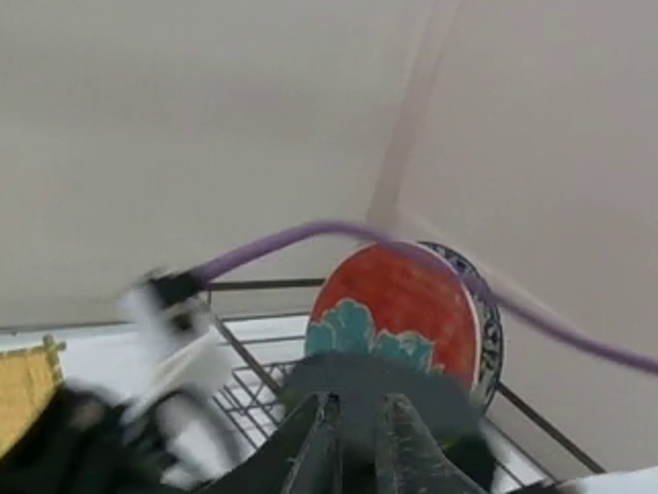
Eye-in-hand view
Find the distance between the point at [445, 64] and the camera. 40.0 in
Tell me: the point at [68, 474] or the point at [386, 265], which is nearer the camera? the point at [68, 474]
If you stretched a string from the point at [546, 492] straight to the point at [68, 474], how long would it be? 7.0 in
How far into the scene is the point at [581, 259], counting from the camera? 35.3 in
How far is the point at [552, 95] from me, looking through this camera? 35.7 in
